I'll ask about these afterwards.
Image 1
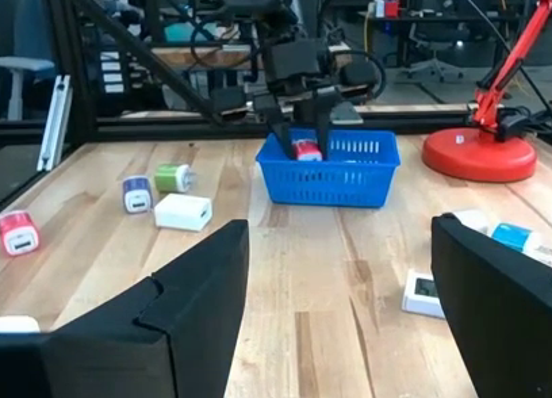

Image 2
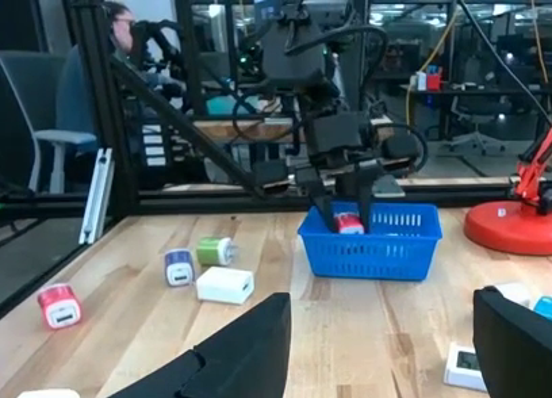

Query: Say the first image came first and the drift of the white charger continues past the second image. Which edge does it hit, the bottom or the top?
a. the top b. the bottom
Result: b. the bottom
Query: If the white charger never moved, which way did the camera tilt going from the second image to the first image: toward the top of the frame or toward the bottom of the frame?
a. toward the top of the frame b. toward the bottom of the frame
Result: b. toward the bottom of the frame
